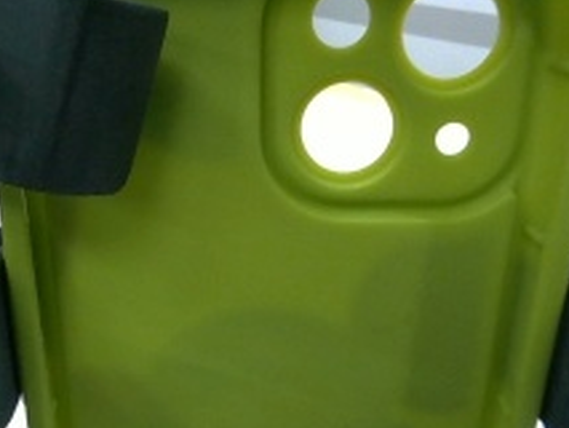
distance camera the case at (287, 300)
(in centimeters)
~8.4 centimeters

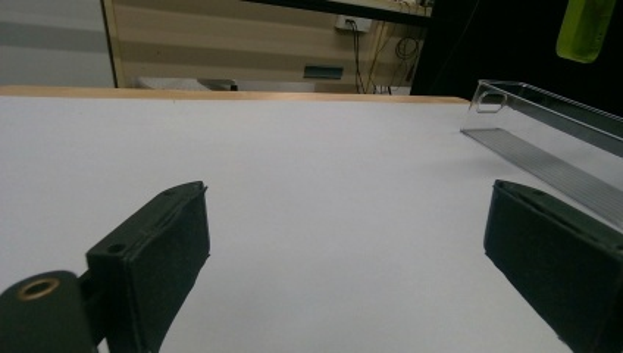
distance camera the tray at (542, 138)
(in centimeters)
~36.0 centimeters

